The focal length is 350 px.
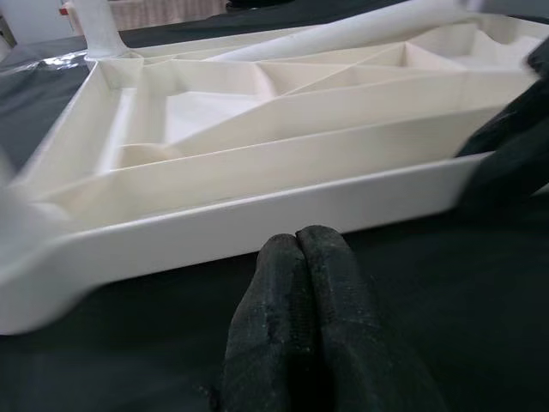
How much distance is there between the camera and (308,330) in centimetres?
6.3

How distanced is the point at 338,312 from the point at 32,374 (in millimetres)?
126

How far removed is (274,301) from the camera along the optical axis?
0.07 metres

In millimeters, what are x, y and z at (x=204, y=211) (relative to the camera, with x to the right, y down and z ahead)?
(-27, 1, 122)

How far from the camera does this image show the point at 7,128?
1.041 ft

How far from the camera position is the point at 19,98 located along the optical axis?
0.39 m

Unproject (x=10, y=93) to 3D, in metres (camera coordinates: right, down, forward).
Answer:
(-0.312, -0.133, 0.401)

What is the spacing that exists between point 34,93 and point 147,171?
35.1 cm

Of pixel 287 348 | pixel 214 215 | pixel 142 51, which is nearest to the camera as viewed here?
pixel 287 348

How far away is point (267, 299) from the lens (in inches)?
2.58

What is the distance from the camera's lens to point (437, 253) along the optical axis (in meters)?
0.15

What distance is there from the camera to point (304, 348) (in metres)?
0.06

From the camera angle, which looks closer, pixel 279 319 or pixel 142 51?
pixel 279 319

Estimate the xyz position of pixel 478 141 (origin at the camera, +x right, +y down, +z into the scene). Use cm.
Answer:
(8.6, -3.0, 15.4)

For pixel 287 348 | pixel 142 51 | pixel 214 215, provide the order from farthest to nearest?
pixel 142 51, pixel 214 215, pixel 287 348

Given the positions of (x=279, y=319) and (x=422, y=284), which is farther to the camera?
(x=422, y=284)

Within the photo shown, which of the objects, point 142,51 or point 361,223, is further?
point 142,51

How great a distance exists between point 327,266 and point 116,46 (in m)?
0.38

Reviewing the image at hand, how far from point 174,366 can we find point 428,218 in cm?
12.3

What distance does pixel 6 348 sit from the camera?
13.2 cm

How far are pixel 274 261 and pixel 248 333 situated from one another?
0.02 metres

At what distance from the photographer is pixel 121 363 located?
12.7 cm
